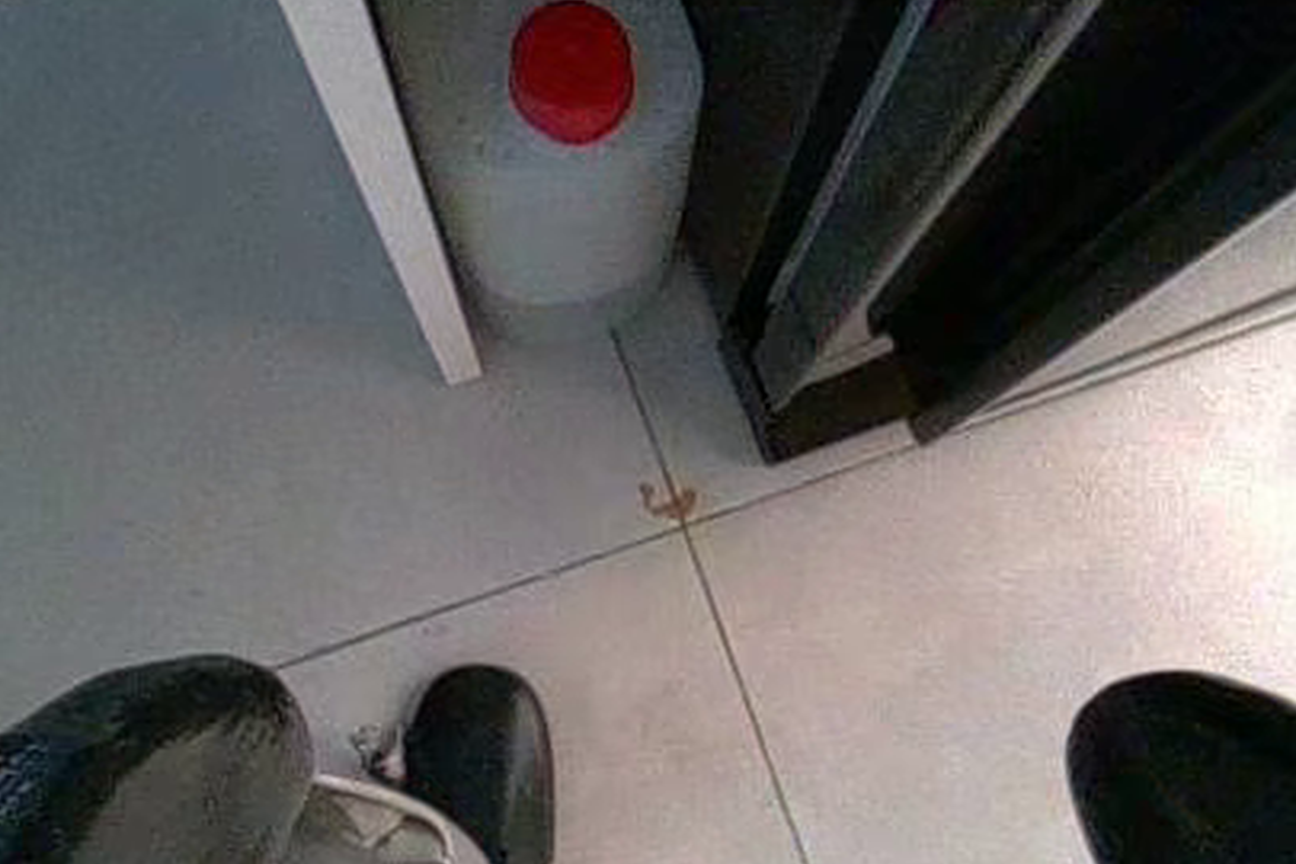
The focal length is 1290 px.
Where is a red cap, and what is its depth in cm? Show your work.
Pixel: (574, 72)
Endpoints: (571, 1), (571, 142)
Span in pixels = 142 - 1 = 141 px
Actual span ~ 4.6 cm
Depth = focal length * actual span / span in pixels = 1290 * 4.6 / 141 = 42.1 cm
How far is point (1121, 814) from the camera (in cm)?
9.9
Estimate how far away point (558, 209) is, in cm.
50.5
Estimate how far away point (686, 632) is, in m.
0.664
